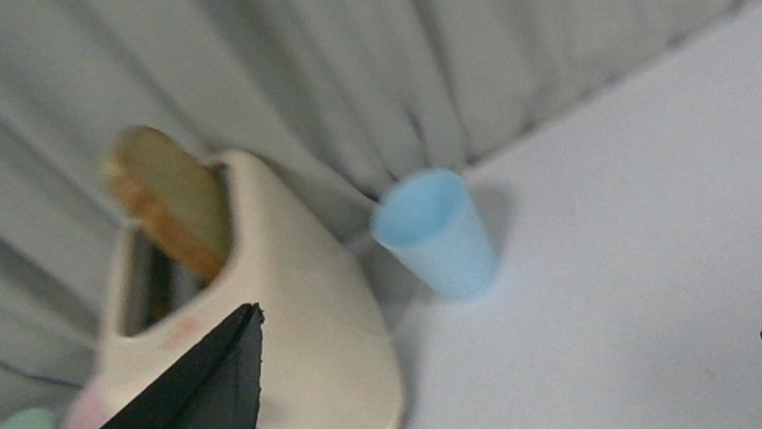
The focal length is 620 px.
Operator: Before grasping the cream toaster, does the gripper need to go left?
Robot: Yes.
